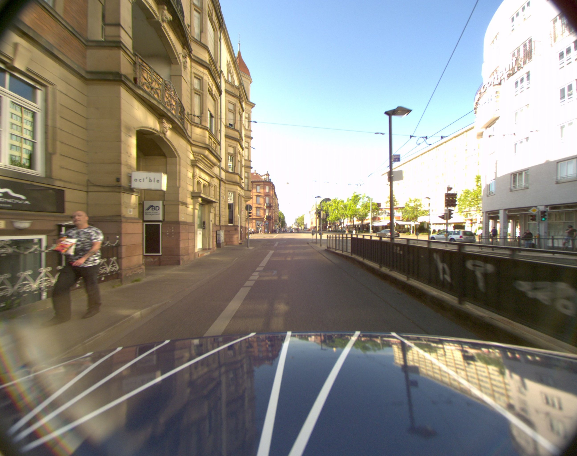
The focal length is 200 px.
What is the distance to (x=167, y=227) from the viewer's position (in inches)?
329

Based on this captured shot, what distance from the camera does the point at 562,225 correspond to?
56.6 feet

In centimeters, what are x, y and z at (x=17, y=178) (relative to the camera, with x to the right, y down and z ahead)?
(-579, -109, 430)

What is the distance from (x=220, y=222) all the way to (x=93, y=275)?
13101 mm

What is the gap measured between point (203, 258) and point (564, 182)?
25224 mm

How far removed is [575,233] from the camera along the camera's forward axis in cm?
1450

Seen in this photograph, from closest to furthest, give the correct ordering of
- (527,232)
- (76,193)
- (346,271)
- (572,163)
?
(76,193)
(346,271)
(572,163)
(527,232)

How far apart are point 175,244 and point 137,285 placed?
2.71 metres

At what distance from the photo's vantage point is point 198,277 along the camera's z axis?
7.18m

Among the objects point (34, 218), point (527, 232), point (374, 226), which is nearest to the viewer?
point (34, 218)

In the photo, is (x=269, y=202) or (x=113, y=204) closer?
(x=113, y=204)

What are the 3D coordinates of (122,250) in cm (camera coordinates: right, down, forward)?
(-455, 54, 551)

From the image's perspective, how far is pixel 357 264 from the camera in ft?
25.0

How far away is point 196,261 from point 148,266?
76.0 inches

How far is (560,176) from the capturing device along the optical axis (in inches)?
600

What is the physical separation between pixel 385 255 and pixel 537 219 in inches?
799

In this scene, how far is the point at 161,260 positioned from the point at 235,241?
9.72 m

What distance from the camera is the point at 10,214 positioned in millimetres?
3959

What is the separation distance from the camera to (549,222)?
18.3 meters

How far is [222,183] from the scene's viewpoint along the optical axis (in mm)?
16676

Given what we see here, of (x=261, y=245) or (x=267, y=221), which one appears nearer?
(x=261, y=245)

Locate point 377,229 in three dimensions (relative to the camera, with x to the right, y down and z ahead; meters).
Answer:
(29.19, -0.34, 66.99)

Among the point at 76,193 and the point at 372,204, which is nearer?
the point at 76,193
